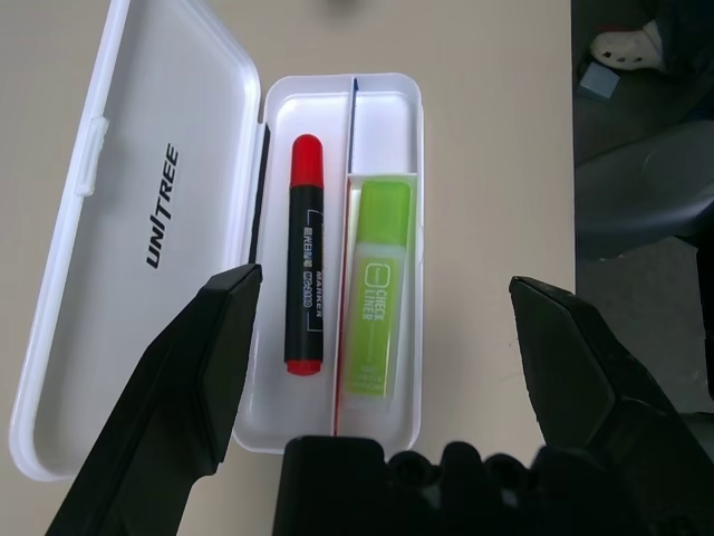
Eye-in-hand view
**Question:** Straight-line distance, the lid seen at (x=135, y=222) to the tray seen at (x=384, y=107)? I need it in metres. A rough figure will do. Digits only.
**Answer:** 0.14

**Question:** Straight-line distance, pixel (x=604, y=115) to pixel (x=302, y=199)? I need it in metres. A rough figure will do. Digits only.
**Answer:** 1.09

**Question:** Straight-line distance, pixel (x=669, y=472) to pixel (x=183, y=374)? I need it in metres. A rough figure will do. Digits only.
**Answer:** 0.08

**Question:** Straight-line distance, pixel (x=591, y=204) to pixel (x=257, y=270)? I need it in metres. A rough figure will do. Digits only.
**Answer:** 0.38

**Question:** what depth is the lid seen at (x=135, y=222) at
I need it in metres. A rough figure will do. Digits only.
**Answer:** 0.17

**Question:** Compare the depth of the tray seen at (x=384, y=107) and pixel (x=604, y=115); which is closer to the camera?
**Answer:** tray seen at (x=384, y=107)

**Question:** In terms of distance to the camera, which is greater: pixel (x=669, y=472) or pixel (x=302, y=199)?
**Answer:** pixel (x=302, y=199)

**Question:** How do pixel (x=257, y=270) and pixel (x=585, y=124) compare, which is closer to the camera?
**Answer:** pixel (x=257, y=270)

